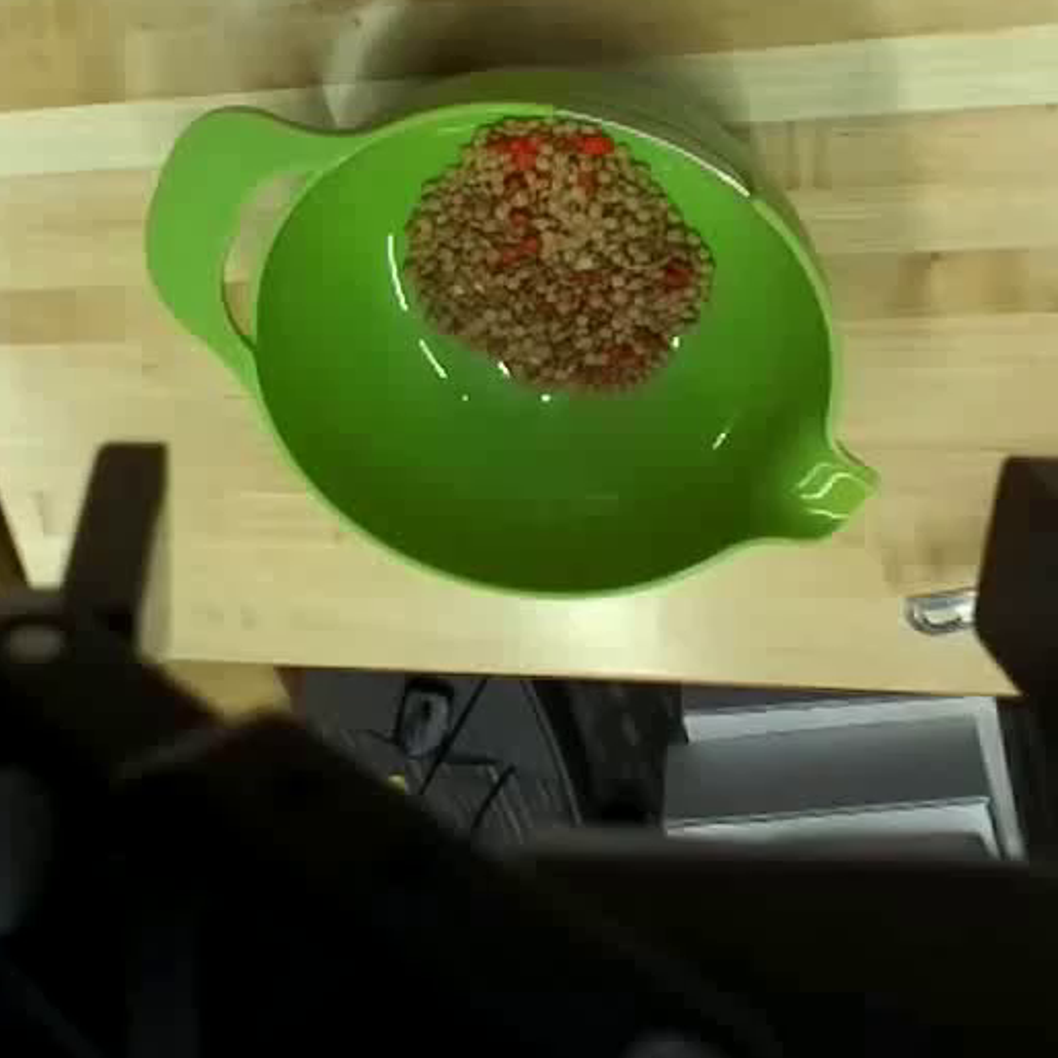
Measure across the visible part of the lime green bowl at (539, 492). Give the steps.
Real span ≈ 18.9 cm
Edges: (236, 376), (822, 293)
Span in pixels = √((822 - 236)² + (376 - 293)²) = 592 px
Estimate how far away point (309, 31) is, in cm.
53.0
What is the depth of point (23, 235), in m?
0.607
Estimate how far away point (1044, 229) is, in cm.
50.3
